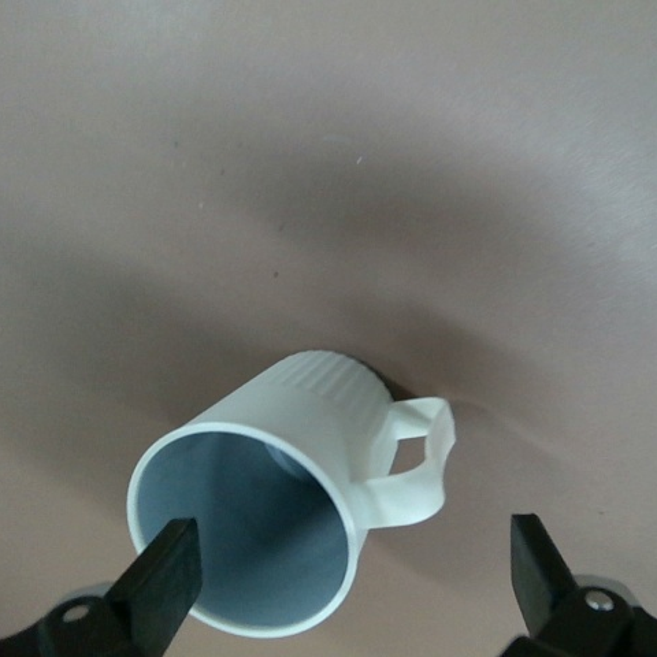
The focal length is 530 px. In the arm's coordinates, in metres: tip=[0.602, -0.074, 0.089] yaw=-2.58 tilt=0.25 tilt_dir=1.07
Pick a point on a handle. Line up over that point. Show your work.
Handle: pixel (405, 498)
Spot straight below the gripper: (363, 511)
Gap right in the picture ≈ 0.013 m
Gap up in the picture ≈ 0.004 m
Picture right, in the arm's axes = (cos(yaw), sin(yaw)) = (cos(-2.58), sin(-2.58)) = (-0.846, -0.533)
Picture up, in the arm's axes = (-sin(yaw), cos(yaw)) = (0.533, -0.846)
Move = gap right × picture right + gap up × picture up = 0.013 × (-0.846, -0.533) + 0.004 × (0.533, -0.846) = (-0.009, -0.010) m
Goal = tip + move = (0.602, -0.074) + (-0.009, -0.010) = (0.593, -0.084) m
Length of the move = √((-0.009)² + (-0.010)²) = 0.013 m
Lined up before the move (within 0.02 m)? 0.013 < 0.02, so yes
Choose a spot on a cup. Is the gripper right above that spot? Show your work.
Cup: pixel (284, 479)
Spot straight below the gripper: (363, 511)
Gap right in the picture ≈ -0.061 m
Gap up in the picture ≈ -0.036 m (as if seen from straight overhead; perspective puts the point's pixel above the landing spot)
Picture right, in the arm's axes = (cos(yaw), sin(yaw)) = (cos(-2.58), sin(-2.58)) = (-0.846, -0.533)
Picture up, in the arm's axes = (-sin(yaw), cos(yaw)) = (0.533, -0.846)
Move = gap right × picture right + gap up × picture up = -0.061 × (-0.846, -0.533) + (-0.036) × (0.533, -0.846) = (0.032, 0.063) m
Goal = tip + move = (0.602, -0.074) + (0.032, 0.063) = (0.634, -0.011) m
Length of the move = √(0.032² + 0.063²) = 0.071 m
Lined up (within 0.02 m)? 0.071 ≥ 0.02, so no
